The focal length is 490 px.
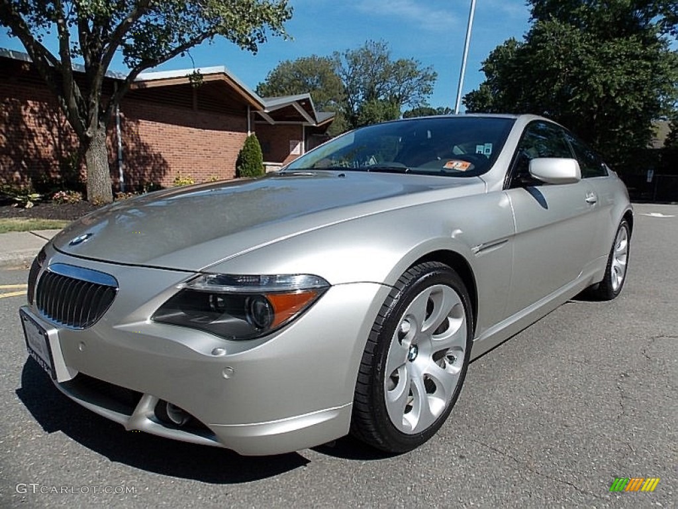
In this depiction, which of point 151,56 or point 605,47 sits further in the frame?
point 605,47

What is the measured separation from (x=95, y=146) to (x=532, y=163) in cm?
987

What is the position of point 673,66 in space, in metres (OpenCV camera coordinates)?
(12.93, -7.25, 19.00)

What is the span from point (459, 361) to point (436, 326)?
0.27m

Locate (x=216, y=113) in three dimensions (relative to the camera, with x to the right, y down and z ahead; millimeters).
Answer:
(-4026, -4636, 16203)

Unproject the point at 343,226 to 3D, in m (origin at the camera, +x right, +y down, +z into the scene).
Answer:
(0.02, -0.10, 1.85)

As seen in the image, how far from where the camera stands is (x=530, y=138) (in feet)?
10.3

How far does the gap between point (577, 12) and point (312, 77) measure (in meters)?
49.4

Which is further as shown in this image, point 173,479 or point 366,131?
point 366,131

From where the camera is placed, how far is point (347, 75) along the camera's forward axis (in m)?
65.8

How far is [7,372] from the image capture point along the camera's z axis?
2.77 meters

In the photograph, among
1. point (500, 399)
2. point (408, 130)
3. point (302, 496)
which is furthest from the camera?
point (408, 130)

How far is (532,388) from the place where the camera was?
2.70 m

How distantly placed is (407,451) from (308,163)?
7.01 ft

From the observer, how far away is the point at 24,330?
7.18ft

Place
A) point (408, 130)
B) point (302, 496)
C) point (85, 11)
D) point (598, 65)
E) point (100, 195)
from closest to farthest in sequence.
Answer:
1. point (302, 496)
2. point (408, 130)
3. point (85, 11)
4. point (100, 195)
5. point (598, 65)

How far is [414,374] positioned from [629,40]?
22.0 meters

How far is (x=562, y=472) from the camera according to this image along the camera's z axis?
198 centimetres

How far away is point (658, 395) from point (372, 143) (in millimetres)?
2248

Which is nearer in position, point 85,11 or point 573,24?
point 85,11

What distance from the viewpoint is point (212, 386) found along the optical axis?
156 cm

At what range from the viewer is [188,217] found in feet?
6.89

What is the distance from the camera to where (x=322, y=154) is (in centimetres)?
360
